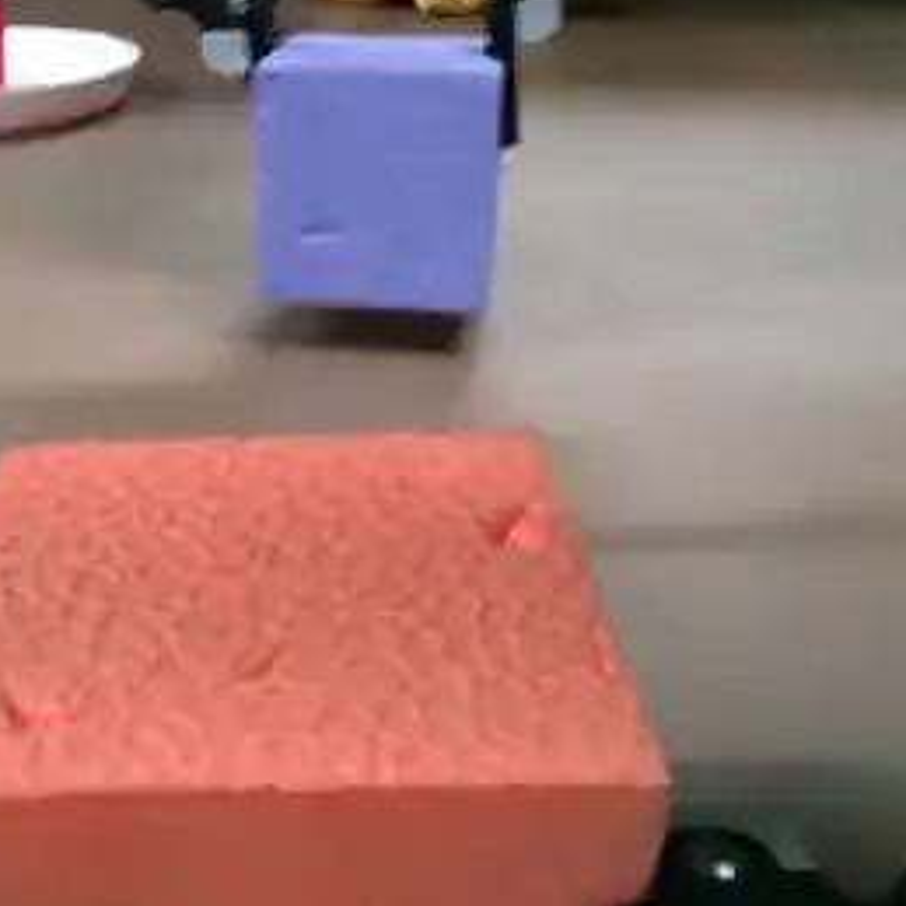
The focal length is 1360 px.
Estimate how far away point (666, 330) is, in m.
0.376
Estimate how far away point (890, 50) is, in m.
0.849
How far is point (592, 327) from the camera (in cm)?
37.8
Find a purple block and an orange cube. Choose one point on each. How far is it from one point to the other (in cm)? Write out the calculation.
Purple block: pixel (383, 169), depth ~ 34.6 cm
Orange cube: pixel (260, 725), depth ~ 10.2 cm
Difference in the image plane ~ 6.1 cm
Depth difference = 34.6 - 10.2 = 24.4 cm
Straight-line distance = sqrt(difference in the image plane**2 + depth difference**2) = sqrt(6.1**2 + 24.4**2) = 25.2 cm
